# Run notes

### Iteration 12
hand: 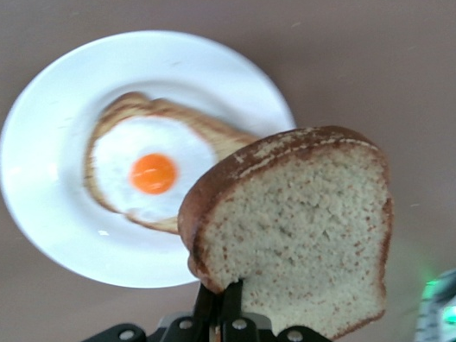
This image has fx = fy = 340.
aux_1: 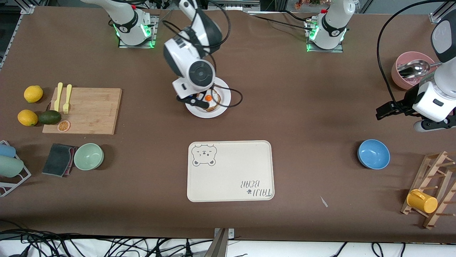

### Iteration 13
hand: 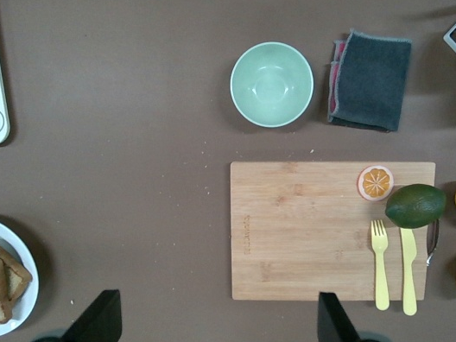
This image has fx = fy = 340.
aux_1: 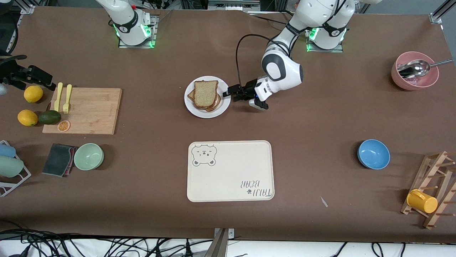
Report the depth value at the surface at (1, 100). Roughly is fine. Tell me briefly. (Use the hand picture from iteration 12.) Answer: Somewhere near 0.25 m.

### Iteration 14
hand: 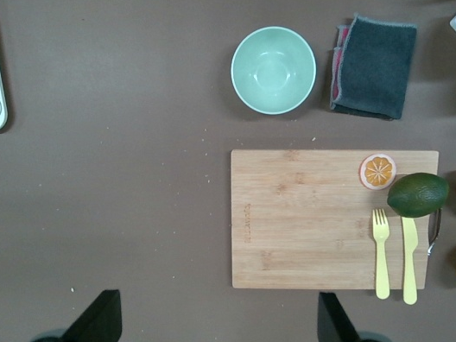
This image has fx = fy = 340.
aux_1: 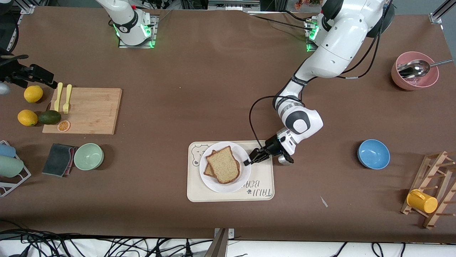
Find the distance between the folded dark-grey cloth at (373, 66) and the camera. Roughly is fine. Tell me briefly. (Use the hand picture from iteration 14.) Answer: 0.49 m from the camera.
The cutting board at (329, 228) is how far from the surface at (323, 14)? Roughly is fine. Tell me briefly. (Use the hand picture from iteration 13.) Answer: Estimated: 0.34 m.
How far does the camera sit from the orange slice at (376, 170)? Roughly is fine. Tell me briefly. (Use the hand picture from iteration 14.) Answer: About 0.51 m.
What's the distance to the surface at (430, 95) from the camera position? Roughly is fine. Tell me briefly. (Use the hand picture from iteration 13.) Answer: Somewhere near 0.51 m.
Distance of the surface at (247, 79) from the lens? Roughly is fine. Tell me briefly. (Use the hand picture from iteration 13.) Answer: Its depth is about 0.51 m.
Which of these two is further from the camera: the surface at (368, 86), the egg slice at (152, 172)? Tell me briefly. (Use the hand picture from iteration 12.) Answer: The surface at (368, 86), I'd say.
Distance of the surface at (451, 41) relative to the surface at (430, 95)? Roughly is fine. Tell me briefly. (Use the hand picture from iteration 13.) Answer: The distance is about 0.08 m.
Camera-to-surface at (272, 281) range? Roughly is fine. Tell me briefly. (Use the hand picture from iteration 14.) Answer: That's 0.56 m.
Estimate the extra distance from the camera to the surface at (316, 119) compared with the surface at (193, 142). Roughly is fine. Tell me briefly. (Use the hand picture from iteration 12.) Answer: Roughly 0.06 m.
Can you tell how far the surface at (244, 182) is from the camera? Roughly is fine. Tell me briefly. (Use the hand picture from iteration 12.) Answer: 0.12 m.
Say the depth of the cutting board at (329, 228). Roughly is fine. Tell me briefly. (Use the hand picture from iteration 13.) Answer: It's roughly 0.54 m from the lens.
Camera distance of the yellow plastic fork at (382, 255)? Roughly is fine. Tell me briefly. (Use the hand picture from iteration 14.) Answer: Close to 0.54 m.
